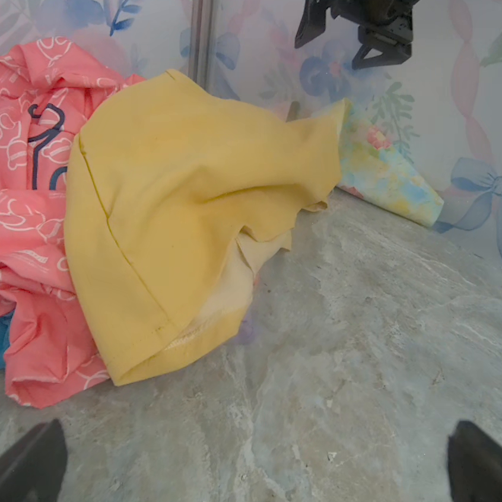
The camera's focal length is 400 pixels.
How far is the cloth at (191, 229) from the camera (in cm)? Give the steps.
Real size ≈ 28.8 cm
Edges: (162, 373), (218, 99)
Apparent size = √((218 - 162)² + (373 - 99)²) = 280 px
Distance = focal length · real size / apparent size = 400 · 28.8 / 280 = 41.1 cm
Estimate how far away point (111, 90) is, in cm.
45.1
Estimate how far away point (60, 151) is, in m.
0.413
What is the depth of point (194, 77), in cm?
80.6
